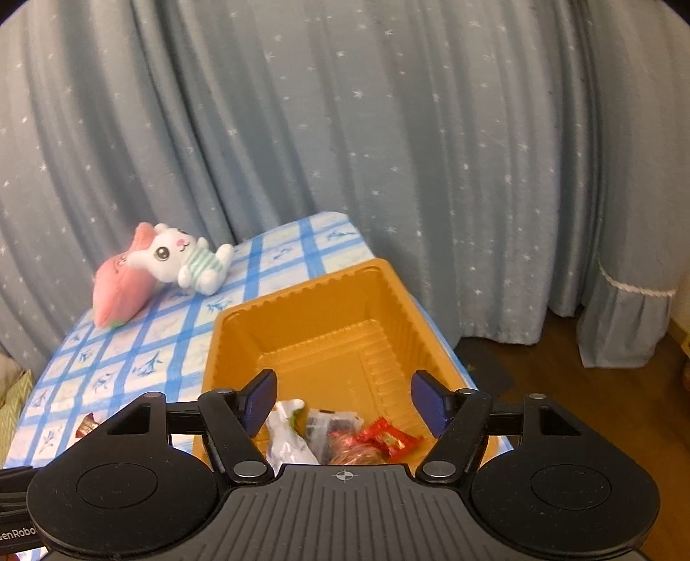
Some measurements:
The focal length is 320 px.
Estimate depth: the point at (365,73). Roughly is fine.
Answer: Estimated at 62 centimetres.
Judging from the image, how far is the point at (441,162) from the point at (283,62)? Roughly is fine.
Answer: Looks like 51 centimetres.
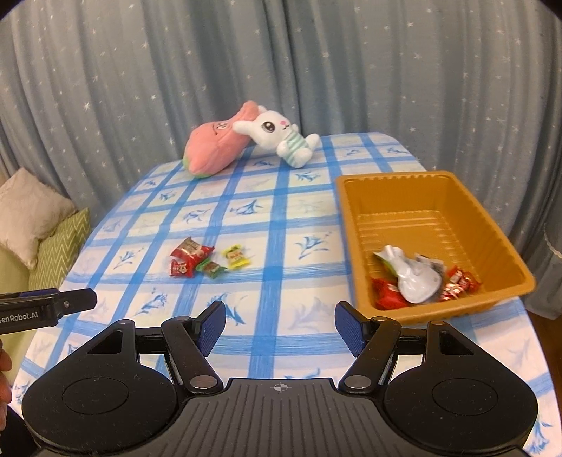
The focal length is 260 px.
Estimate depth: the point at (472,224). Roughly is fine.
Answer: Estimated at 31 centimetres.
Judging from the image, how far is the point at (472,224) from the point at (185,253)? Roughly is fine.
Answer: Looks like 44 centimetres.
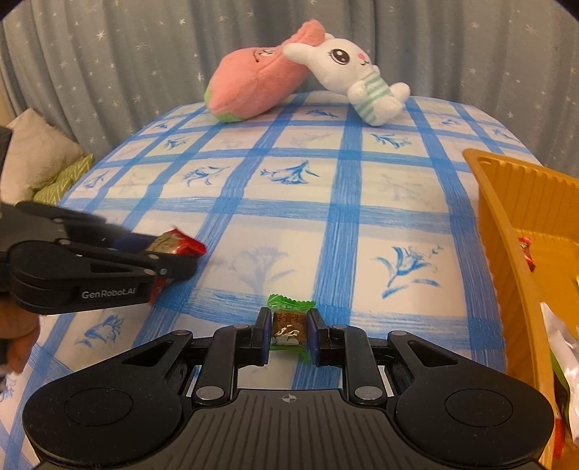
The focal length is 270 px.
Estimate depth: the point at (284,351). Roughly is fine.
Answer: Estimated at 16 centimetres.
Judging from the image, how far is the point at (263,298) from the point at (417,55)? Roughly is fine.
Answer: Looks like 59 centimetres.
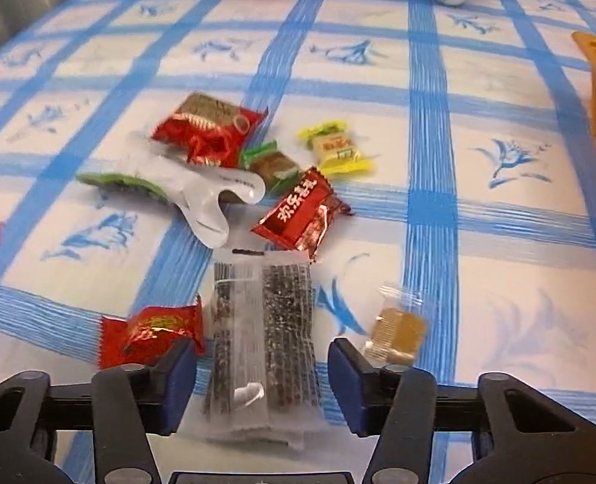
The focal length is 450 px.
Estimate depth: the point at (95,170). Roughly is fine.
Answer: Estimated at 27 centimetres.
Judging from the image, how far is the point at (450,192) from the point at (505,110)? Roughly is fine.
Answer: Looks like 11 centimetres.
